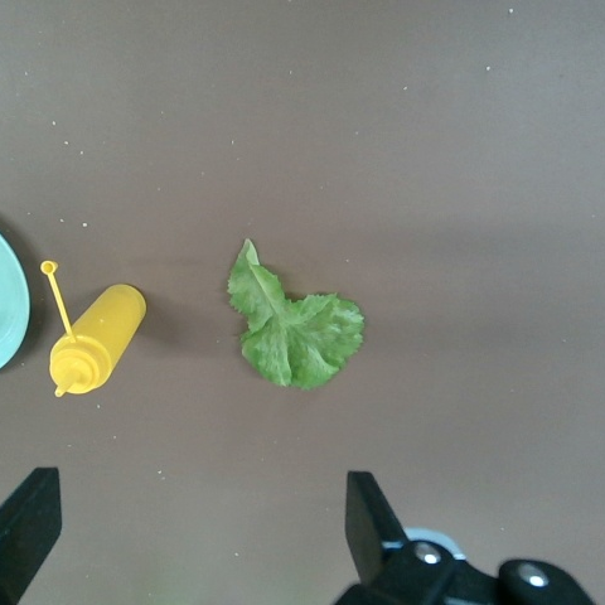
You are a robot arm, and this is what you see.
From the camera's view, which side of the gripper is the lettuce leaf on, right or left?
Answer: right
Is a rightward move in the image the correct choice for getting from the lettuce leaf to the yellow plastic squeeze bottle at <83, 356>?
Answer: no
